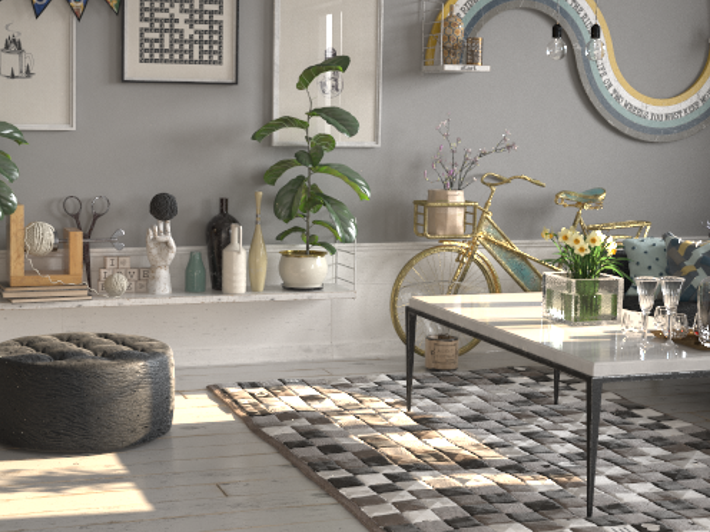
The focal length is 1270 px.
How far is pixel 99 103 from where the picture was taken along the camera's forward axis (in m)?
5.98

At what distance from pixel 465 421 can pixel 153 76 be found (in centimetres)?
225

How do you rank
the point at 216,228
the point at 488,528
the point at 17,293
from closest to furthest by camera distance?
the point at 488,528
the point at 17,293
the point at 216,228

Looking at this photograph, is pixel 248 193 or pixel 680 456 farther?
pixel 248 193

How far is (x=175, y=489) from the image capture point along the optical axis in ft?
13.9

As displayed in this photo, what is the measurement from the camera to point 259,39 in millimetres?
6218

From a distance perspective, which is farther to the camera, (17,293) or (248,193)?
(248,193)

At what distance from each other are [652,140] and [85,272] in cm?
318

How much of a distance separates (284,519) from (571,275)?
1474 mm

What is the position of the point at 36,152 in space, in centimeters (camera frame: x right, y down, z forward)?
(-150, -54, 590)

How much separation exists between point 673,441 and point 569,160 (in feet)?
7.49

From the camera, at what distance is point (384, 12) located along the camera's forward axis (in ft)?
21.1

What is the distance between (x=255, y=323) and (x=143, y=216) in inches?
31.2

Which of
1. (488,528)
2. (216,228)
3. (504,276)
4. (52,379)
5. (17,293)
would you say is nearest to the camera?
(488,528)

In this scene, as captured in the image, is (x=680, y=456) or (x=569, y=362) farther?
(x=680, y=456)

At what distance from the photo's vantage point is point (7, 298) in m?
5.63

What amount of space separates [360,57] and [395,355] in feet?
5.11

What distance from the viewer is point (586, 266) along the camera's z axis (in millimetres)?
4667

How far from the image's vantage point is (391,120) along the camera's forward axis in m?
6.52

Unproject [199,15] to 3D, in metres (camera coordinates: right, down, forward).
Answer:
(-0.75, -1.22, 6.08)

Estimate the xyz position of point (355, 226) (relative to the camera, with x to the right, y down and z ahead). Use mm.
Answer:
(2, -193, 6173)

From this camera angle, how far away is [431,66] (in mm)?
6432

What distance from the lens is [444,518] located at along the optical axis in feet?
13.0
